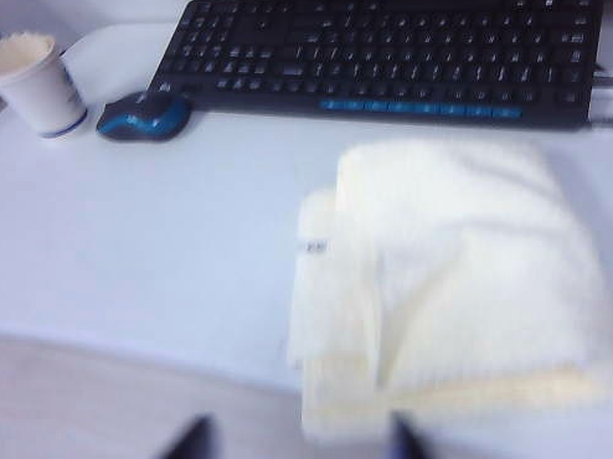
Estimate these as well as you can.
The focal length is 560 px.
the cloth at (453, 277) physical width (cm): 19.4
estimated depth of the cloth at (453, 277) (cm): 32.9
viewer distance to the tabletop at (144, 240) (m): 0.475
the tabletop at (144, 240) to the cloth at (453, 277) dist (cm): 27.8
